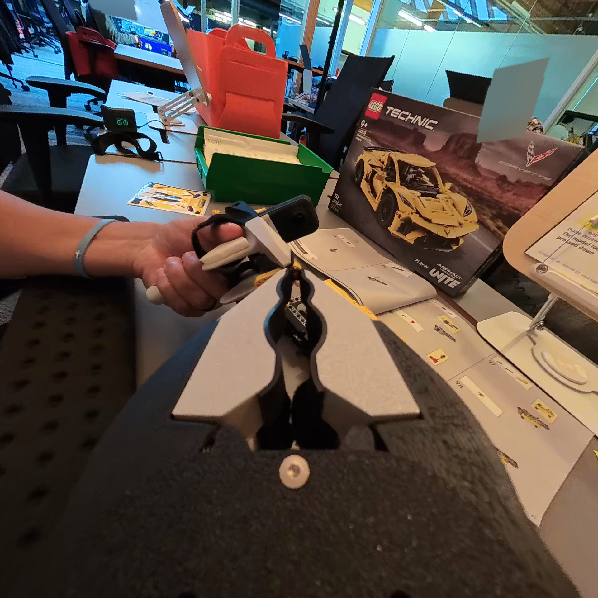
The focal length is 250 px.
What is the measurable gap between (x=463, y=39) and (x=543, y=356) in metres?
5.222

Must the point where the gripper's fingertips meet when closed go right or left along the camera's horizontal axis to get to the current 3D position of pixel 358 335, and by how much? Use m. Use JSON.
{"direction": "right", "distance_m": 0.022}

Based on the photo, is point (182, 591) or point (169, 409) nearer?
point (182, 591)

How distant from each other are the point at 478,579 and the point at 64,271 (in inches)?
14.33

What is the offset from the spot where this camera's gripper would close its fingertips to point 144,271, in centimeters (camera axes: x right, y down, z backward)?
(-15.3, -1.2, -9.8)

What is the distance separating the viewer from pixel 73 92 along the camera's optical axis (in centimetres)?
100.9

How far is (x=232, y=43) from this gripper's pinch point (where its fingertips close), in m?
1.066

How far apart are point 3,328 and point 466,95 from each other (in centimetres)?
216.7

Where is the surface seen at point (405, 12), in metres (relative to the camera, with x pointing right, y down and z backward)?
(1.791, -4.815, -4.213)

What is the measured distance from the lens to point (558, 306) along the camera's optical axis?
2074mm

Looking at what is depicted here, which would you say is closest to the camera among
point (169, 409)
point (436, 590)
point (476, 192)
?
point (436, 590)

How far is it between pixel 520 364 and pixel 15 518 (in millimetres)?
554

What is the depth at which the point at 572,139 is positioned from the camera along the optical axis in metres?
2.969

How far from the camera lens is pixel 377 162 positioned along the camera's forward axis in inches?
21.30

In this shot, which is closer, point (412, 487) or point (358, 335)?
point (412, 487)

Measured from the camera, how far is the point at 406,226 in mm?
522

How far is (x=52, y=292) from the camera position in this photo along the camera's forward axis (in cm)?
26.6

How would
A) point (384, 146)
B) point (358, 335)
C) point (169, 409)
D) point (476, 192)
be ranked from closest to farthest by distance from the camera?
point (169, 409) → point (358, 335) → point (476, 192) → point (384, 146)

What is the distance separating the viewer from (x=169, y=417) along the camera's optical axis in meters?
0.064

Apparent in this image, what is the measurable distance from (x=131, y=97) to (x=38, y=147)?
0.632 meters

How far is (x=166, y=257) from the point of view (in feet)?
0.834

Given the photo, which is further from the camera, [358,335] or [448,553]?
[358,335]

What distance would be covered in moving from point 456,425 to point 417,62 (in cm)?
583.2

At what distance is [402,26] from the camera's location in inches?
168.34

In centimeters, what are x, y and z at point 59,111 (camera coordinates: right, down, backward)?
(-66.1, -51.8, -69.2)

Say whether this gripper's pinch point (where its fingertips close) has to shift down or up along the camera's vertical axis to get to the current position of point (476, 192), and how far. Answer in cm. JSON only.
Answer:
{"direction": "up", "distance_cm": 16.3}

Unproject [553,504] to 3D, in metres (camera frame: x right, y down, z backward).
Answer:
(0.246, 0.199, -0.243)
